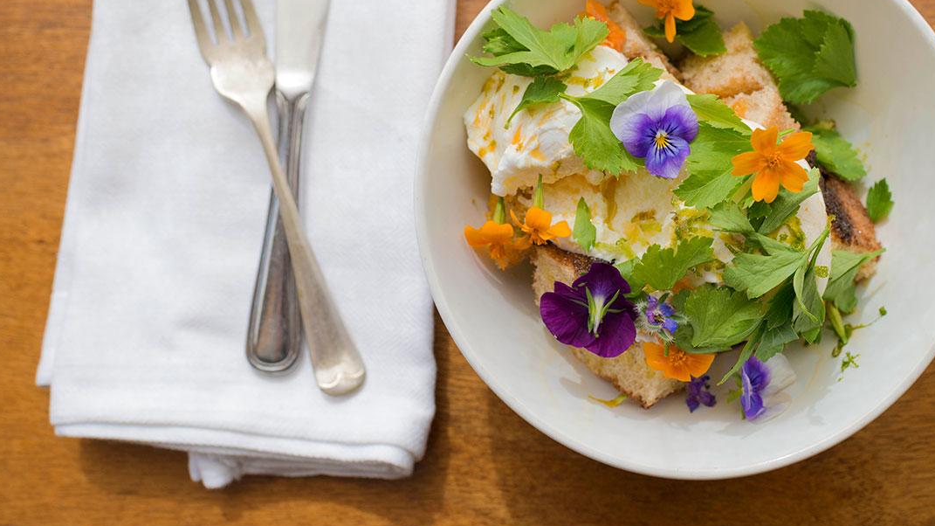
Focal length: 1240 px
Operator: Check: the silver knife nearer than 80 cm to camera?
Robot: Yep.
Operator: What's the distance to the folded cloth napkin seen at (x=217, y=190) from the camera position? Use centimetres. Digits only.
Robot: 50.5
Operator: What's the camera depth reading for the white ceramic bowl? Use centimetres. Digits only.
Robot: 44.8
